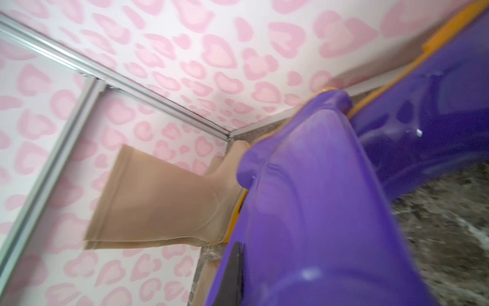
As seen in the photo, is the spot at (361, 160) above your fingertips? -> Yes.
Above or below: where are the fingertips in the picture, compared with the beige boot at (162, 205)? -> The fingertips appear below the beige boot at (162, 205) in the picture.
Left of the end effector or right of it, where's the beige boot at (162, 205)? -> To bring the tool in line with the beige boot at (162, 205), nudge it left.
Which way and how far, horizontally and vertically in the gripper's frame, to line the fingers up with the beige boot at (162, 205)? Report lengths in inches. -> To line the gripper up with the beige boot at (162, 205) in its own frame, it should move 5.8 inches left and 5.0 inches down.
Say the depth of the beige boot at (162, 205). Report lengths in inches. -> Looking through the camera, the beige boot at (162, 205) is about 12.1 inches away.
